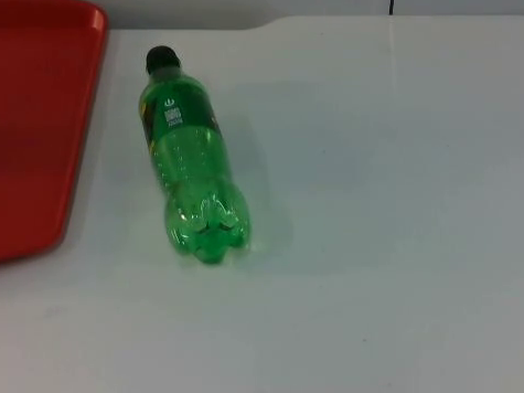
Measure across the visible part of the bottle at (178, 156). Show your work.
True size ≈ 5.6 cm
Edges: (154, 165), (223, 142)
Apparent size = √((223 - 154)² + (165 - 142)²) = 73 px
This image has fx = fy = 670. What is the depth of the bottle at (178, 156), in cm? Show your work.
Distance = focal length × true size / apparent size = 670 × 5.6 / 73 = 51.4 cm
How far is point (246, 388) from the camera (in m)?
0.44
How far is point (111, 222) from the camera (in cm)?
53.3
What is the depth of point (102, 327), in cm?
46.9
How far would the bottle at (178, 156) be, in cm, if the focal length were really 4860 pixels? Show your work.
Distance = focal length × true size / apparent size = 4860 × 5.6 / 73 = 372.8 cm
